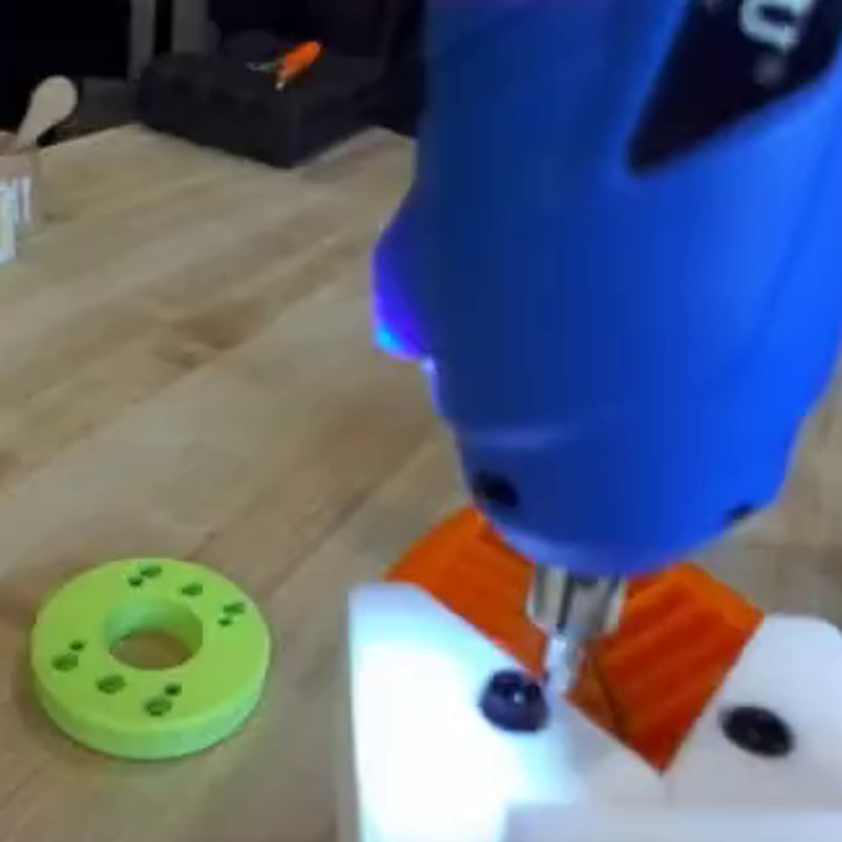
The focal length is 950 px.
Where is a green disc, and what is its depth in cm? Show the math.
Location: (141, 713)
Endpoints: (29, 658), (268, 658)
Apparent span = 268 - 29 = 239 px
Actual span ≈ 8.9 cm
Depth = focal length * actual span / apparent span = 950 * 8.9 / 239 = 35.4 cm
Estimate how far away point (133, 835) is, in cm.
31.6
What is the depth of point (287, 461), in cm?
50.4
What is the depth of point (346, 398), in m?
0.566
